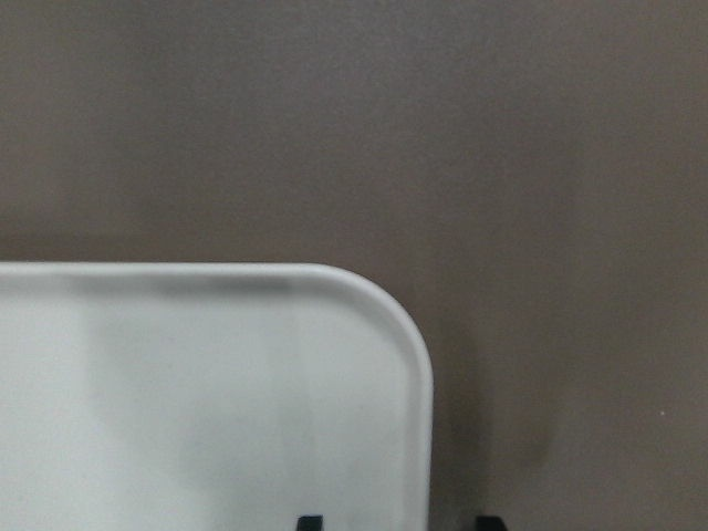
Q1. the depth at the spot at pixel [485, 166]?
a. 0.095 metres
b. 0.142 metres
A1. b

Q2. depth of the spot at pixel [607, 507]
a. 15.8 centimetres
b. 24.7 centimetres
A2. a

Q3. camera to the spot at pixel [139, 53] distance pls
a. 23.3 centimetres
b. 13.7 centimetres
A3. b

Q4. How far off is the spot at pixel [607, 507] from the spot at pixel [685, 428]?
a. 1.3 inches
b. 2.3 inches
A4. a

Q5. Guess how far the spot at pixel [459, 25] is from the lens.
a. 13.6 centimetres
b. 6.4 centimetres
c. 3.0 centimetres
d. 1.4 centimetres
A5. a

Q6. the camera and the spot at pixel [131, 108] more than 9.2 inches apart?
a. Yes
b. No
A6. b

